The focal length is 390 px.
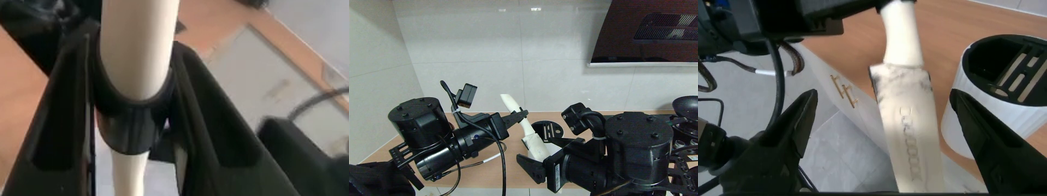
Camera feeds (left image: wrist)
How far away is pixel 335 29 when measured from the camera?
189.9 cm

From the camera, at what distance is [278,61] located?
1.70 m

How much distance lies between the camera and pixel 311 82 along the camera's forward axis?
5.421 feet

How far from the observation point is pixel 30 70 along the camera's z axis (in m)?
0.60

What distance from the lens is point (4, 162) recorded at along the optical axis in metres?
0.46

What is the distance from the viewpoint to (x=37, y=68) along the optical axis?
618 millimetres

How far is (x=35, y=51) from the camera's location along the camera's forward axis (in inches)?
25.36

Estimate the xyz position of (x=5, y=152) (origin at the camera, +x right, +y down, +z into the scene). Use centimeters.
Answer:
(-21.3, 7.0, 46.7)

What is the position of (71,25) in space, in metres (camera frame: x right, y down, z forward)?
(-0.211, -0.149, 0.771)

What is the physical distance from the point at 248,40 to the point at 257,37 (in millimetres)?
42

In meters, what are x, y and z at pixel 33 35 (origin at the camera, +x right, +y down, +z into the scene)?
(-0.255, -0.113, 0.667)

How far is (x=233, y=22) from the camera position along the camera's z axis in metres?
1.57

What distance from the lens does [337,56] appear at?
1.93 metres
